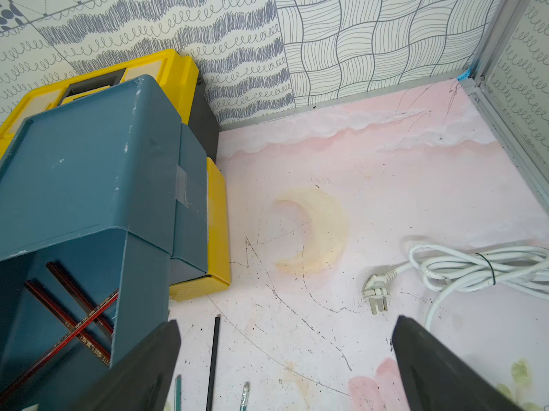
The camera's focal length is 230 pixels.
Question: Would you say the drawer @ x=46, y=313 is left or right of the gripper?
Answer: left

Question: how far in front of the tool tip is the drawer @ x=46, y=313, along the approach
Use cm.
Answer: 10.2 cm

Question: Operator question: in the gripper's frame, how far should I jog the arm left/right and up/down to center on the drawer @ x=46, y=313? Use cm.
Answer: left by 24.9 cm, down by 11.7 cm

